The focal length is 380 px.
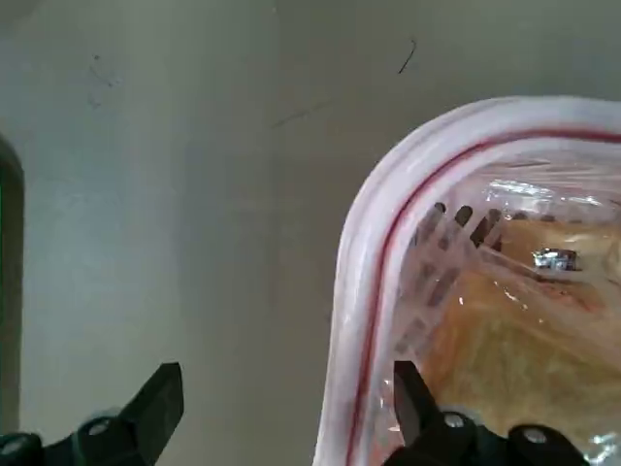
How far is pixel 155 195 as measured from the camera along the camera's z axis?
25.0cm

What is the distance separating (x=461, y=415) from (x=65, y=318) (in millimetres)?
278

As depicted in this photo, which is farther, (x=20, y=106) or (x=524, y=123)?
(x=20, y=106)

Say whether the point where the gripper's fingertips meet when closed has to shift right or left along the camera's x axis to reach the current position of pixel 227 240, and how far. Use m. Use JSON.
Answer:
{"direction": "left", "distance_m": 0.048}

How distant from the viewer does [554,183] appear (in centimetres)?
23.7

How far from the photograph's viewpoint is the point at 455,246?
24.7 centimetres

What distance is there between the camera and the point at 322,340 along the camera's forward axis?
26.8cm

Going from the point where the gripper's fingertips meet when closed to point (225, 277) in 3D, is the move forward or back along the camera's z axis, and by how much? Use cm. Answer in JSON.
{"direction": "forward", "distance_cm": 10.5}

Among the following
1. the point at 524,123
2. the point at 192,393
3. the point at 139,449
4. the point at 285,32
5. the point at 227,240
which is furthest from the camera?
the point at 192,393

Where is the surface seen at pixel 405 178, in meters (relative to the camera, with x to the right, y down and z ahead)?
(0.036, -0.022, 0.146)

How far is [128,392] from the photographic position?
282 millimetres

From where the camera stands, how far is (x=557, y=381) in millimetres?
188

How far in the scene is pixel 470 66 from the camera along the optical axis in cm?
22.9

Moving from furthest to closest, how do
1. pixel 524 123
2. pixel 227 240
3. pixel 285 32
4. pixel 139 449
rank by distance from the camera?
pixel 227 240, pixel 285 32, pixel 524 123, pixel 139 449

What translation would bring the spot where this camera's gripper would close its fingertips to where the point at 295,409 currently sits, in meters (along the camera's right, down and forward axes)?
(-0.004, 0.075, 0.123)

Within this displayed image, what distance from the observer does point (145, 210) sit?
0.252 meters

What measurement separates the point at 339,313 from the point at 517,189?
0.163m

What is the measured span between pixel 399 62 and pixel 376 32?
2.2cm

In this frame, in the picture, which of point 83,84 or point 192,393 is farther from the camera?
point 192,393

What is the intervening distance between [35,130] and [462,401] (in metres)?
0.307

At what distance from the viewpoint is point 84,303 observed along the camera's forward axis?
0.878 feet

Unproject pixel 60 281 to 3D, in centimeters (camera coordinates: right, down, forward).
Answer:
(-17.8, 3.3, 26.5)

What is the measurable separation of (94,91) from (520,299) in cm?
29.3

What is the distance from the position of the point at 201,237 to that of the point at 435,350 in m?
0.168

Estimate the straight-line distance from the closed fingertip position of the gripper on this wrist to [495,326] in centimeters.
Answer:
12.0

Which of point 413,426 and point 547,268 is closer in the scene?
point 413,426

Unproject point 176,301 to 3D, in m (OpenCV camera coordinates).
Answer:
(-0.096, 0.047, 0.265)
